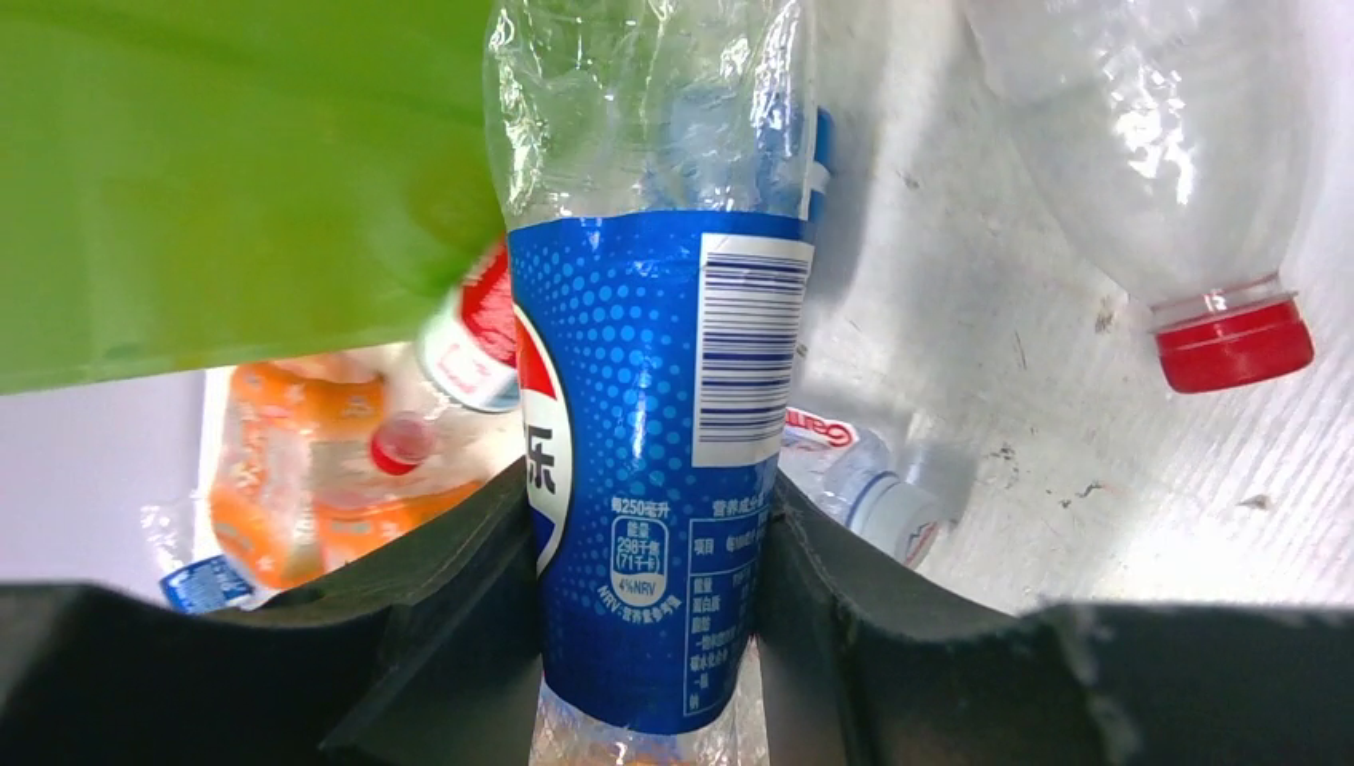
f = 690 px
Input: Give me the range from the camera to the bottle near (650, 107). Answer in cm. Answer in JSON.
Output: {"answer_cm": 9.7}
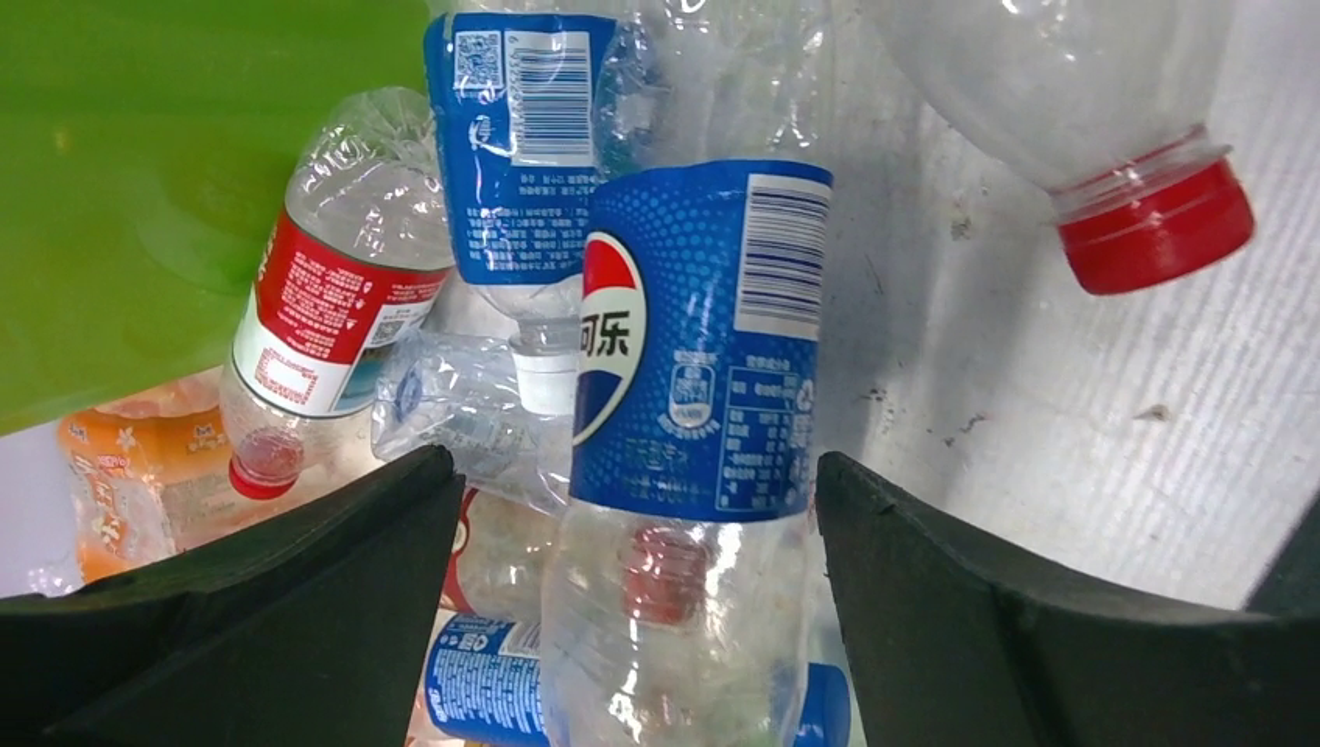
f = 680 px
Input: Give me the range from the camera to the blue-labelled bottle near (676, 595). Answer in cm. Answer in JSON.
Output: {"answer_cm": 14.2}
